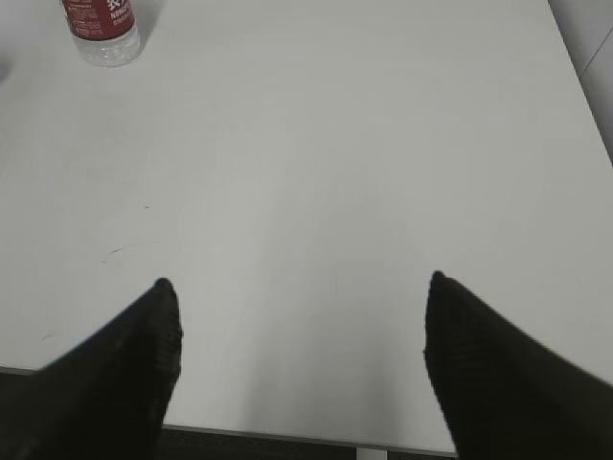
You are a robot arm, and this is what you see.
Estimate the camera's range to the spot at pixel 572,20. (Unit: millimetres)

601 mm

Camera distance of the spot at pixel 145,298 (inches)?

4.2 in

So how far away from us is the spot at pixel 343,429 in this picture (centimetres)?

30.4 cm

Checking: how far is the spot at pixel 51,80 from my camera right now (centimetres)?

47.2 cm

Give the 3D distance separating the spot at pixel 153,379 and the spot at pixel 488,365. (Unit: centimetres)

6.8 cm

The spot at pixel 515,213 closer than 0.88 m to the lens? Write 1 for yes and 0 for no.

1

